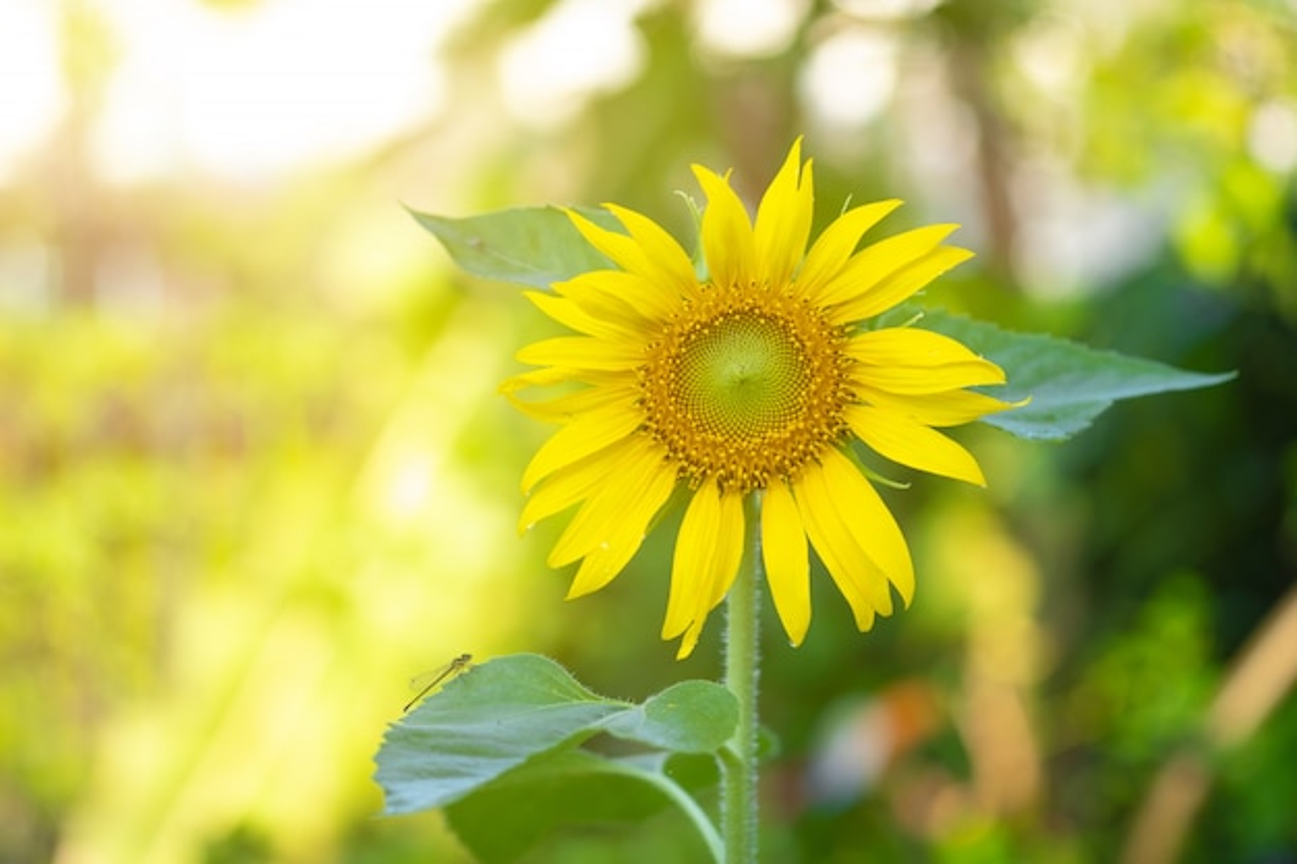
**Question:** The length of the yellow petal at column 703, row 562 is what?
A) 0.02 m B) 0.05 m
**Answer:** B) 0.05 m

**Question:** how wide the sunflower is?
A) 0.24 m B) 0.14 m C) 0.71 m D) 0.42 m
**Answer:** B) 0.14 m

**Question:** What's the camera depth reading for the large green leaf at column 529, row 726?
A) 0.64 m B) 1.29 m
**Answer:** A) 0.64 m

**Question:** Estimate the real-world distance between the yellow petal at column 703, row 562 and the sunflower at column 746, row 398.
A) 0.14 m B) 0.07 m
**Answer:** B) 0.07 m

